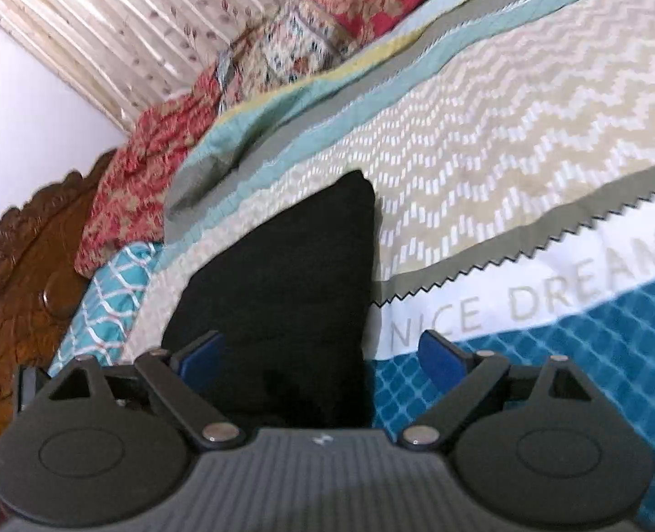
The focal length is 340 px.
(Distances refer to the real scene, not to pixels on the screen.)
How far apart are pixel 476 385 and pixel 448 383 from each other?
35 mm

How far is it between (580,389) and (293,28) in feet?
2.346

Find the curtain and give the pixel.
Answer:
[115,30]

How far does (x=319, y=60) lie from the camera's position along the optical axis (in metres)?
0.581

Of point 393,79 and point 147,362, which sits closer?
point 147,362

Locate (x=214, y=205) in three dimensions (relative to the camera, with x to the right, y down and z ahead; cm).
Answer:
(-22.8, -12.2, 65.3)

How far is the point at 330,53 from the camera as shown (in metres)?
0.572

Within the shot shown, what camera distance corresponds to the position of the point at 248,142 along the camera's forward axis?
2.251 ft

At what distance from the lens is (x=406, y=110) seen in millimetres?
301

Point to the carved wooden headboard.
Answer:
(14, 280)

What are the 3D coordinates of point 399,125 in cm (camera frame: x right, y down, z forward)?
(6.8, -13.3, 29.8)

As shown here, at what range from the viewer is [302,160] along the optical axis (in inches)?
17.23

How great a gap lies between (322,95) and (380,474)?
0.588 meters

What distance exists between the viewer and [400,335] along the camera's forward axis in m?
0.172

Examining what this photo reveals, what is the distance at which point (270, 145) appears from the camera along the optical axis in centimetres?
58.2

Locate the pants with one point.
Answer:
(293, 289)

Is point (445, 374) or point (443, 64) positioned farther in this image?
point (443, 64)

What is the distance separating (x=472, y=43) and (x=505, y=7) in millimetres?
85

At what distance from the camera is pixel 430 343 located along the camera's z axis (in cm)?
11.9

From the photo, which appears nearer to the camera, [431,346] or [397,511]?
[397,511]
